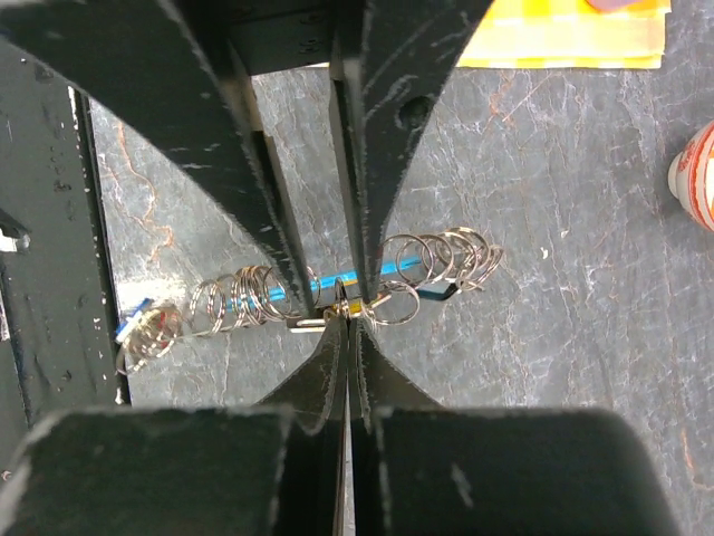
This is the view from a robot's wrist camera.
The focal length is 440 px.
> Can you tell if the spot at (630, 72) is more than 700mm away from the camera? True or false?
false
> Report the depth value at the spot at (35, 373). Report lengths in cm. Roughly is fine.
Roughly 30cm.
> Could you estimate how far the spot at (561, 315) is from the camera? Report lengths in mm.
About 402mm.
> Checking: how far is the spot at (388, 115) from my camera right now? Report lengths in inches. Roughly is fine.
Estimated at 3in.
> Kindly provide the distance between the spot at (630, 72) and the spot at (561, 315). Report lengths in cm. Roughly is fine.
The distance is about 22cm.
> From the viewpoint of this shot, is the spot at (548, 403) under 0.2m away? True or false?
false
